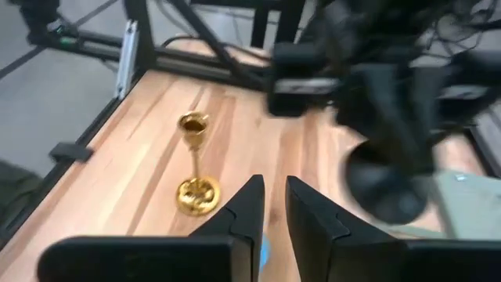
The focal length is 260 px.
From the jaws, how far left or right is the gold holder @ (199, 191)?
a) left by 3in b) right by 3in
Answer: a) left by 3in
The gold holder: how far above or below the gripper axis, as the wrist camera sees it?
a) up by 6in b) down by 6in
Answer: b) down by 6in
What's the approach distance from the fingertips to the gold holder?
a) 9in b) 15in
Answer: a) 9in
